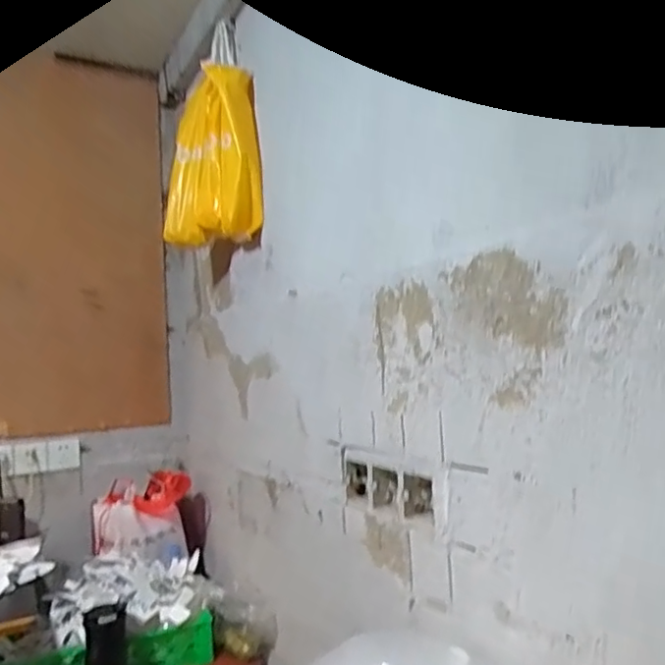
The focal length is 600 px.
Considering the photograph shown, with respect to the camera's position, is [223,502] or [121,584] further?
[223,502]

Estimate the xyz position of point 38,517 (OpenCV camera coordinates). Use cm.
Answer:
(-83.4, 52.4, 170.8)

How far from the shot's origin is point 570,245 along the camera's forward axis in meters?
0.655

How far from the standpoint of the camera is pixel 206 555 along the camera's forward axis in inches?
67.24

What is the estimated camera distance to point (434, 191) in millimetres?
851

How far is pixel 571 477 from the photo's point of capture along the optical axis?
65.9cm

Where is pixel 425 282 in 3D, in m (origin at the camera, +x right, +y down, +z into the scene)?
(0.136, -0.073, 0.876)

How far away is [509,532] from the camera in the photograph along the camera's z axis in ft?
2.434

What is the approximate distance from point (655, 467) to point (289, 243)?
0.853 m

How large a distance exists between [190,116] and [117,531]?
1.116 meters

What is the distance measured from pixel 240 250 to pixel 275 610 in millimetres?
864

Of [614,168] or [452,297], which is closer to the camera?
[614,168]

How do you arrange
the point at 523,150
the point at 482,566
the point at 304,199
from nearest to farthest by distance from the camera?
1. the point at 523,150
2. the point at 482,566
3. the point at 304,199

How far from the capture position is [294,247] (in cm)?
124.1

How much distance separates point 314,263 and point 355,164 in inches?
8.49

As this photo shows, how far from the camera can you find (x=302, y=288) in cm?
122.5

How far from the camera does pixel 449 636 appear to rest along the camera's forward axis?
83.7cm

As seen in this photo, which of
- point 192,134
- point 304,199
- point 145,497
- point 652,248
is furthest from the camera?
point 145,497

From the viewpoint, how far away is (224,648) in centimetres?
141.9

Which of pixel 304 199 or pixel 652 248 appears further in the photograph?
pixel 304 199

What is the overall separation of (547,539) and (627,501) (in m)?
0.124

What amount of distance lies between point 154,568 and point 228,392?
18.99 inches

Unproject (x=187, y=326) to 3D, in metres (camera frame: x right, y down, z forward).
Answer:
(-0.477, -0.020, 1.973)
